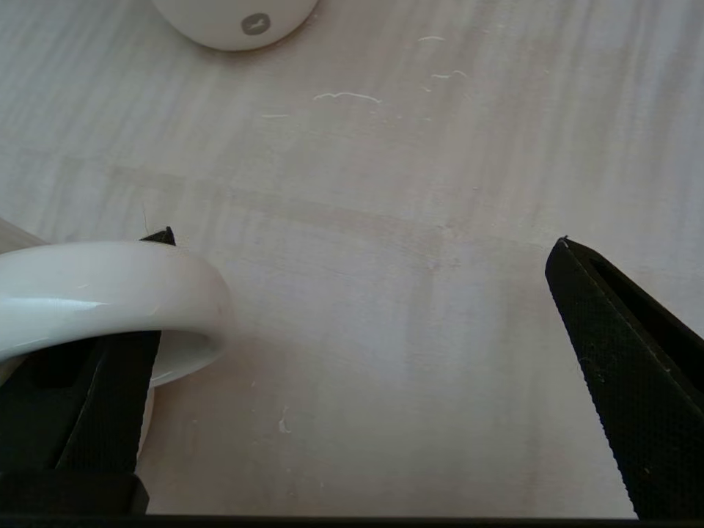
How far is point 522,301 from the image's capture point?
14.7cm

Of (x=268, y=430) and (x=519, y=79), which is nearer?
(x=268, y=430)

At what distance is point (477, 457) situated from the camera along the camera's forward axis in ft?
0.441

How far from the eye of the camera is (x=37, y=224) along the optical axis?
15.9 cm

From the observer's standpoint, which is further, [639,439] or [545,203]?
[545,203]

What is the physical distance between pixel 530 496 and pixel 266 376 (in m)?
0.082

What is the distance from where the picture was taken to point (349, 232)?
156 millimetres

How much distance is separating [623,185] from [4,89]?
226 millimetres

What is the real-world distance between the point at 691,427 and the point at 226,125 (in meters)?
0.154

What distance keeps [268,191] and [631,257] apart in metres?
0.118

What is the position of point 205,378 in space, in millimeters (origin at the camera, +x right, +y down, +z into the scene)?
(-46, 36, 145)

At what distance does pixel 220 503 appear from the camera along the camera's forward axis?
5.26 inches

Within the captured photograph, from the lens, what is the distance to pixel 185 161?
0.537ft

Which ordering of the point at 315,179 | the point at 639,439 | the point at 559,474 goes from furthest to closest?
the point at 315,179, the point at 559,474, the point at 639,439

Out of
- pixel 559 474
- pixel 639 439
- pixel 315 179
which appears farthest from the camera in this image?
pixel 315 179

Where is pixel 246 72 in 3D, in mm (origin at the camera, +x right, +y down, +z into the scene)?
(-40, -71, 173)

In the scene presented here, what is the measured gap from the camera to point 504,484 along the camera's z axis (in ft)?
0.434

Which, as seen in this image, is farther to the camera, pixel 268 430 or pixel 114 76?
pixel 114 76

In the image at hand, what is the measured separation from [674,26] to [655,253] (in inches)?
3.53

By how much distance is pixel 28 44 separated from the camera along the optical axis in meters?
0.178

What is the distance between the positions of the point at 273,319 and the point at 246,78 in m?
0.091

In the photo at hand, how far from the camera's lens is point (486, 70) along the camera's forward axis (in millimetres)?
172

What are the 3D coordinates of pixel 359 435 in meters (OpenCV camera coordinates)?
(0.002, 0.050, 0.137)
